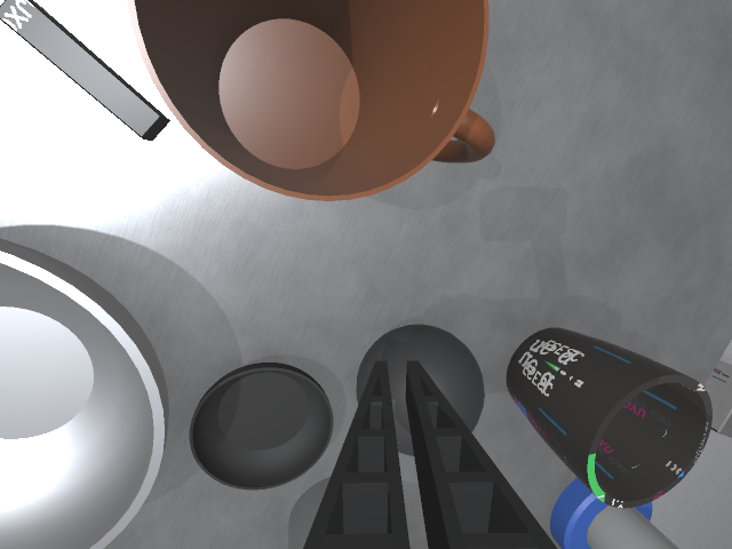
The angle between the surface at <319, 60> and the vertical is 90 deg.
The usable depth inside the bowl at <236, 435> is 2 cm.
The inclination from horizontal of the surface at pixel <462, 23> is 88 deg.
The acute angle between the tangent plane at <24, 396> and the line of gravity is 90 deg.
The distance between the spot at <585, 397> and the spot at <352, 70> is 22 cm.
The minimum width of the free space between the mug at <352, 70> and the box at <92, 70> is 2 cm.
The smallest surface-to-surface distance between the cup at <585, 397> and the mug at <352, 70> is 14 cm.
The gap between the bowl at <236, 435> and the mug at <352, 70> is 10 cm.
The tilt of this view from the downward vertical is 21 deg.
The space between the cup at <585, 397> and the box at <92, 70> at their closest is 25 cm.
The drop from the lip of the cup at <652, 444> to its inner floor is 8 cm.
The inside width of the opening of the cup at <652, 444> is 7 cm.
